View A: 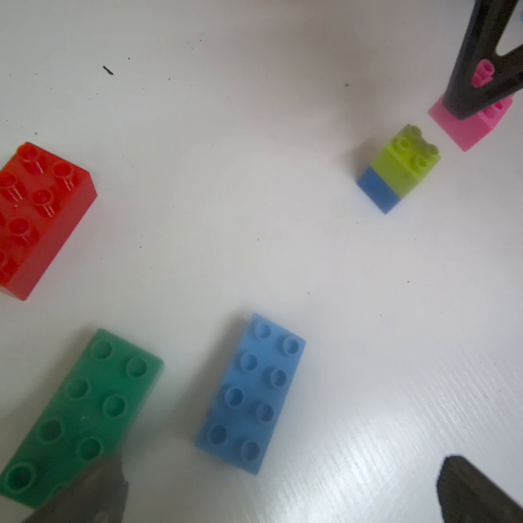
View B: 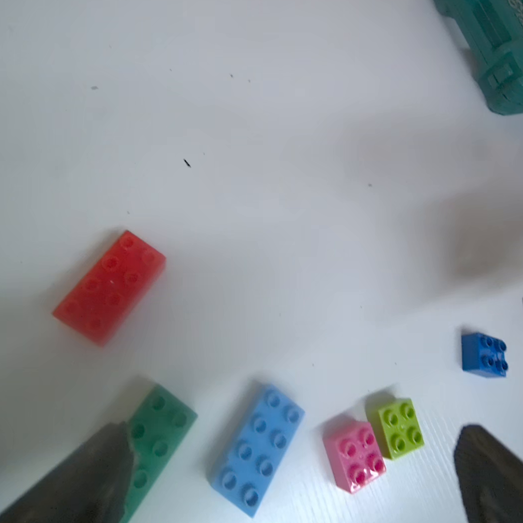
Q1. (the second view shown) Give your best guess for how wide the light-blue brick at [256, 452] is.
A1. ~1.3 inches

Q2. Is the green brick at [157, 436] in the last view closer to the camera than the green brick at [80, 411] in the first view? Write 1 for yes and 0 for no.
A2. 0

